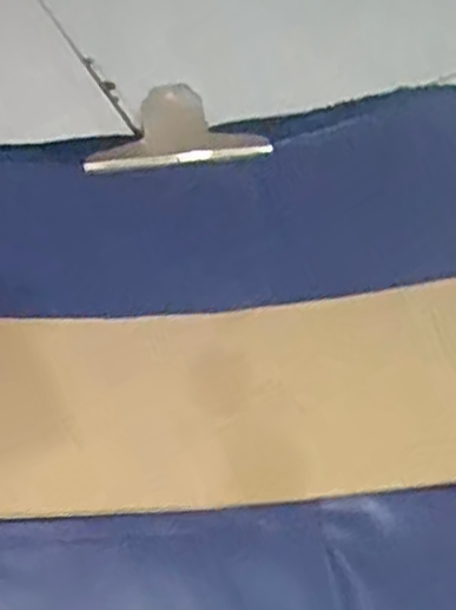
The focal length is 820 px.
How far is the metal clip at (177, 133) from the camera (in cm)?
63.4
